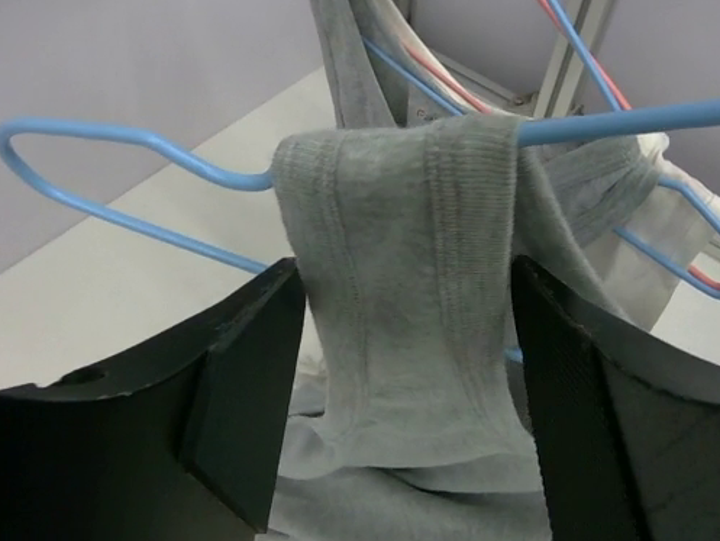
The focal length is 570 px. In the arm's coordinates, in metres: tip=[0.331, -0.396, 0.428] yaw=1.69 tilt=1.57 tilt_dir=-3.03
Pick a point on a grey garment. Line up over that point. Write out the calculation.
Grey garment: pixel (416, 454)
Going straight down, the gripper lands at: (403, 271)
Gap right in the image ≈ 0.006 m
Gap up in the image ≈ -0.026 m
Image right, in the arm's axes = (cos(yaw), sin(yaw)) = (cos(1.69), sin(1.69)) = (-0.119, 0.993)
Image up, in the arm's axes = (-sin(yaw), cos(yaw)) = (-0.993, -0.119)
Move = gap right × image right + gap up × image up = 0.006 × (-0.119, 0.993) + (-0.026) × (-0.993, -0.119) = (0.025, 0.009) m
Goal = tip + move = (0.331, -0.396) + (0.025, 0.009) = (0.356, -0.387) m
Distance to move = √(0.025² + 0.009²) = 0.027 m
Lined up already (within 0.02 m)? 0.027 ≥ 0.02, so no
